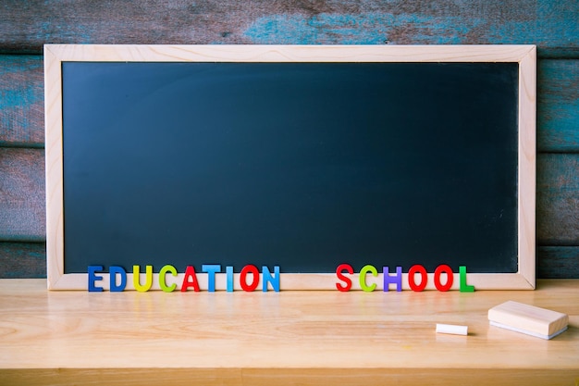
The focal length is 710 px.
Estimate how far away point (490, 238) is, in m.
0.85
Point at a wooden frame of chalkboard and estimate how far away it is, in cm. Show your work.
Pixel: (296, 56)
Edge pixels: (48, 148), (533, 155)
Size in the image = √((533 - 48)² + (155 - 148)²) = 485 px
True size ≈ 57.0 cm
Depth = focal length · true size / size in the image = 710 · 57.0 / 485 = 83.4 cm
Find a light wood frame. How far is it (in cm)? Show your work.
Pixel: (292, 56)
Edge pixels: (48, 137), (533, 152)
Size in the image = √((533 - 48)² + (152 - 137)²) = 485 px
True size ≈ 56.9 cm
Depth = focal length · true size / size in the image = 710 · 56.9 / 485 = 83.3 cm
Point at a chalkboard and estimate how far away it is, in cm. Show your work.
Pixel: (294, 160)
Edge pixels: (50, 156), (531, 164)
Size in the image = √((531 - 50)² + (164 - 156)²) = 481 px
True size ≈ 56.8 cm
Depth = focal length · true size / size in the image = 710 · 56.8 / 481 = 83.8 cm
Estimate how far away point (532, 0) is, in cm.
86.5
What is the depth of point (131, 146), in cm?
84.3
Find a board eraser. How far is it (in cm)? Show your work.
Pixel: (528, 319)
Edge pixels: (488, 313), (566, 326)
Size in the image = √((566 - 488)² + (326 - 313)²) = 79 px
True size ≈ 8.0 cm
Depth = focal length · true size / size in the image = 710 · 8.0 / 79 = 71.9 cm
